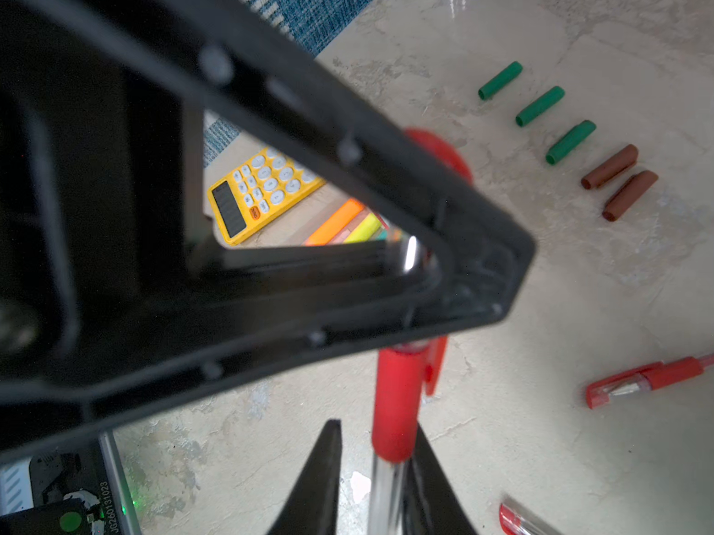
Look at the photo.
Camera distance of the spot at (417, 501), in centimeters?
6.7 centimeters from the camera.
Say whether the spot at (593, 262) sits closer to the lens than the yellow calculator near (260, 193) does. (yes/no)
yes
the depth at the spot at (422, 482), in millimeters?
Around 70 millimeters.
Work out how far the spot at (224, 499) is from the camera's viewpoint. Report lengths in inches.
I'd estimate 10.2 inches.
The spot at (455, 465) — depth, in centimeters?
The camera is 21.2 centimeters from the spot at (455, 465).
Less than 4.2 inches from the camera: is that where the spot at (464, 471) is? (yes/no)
no
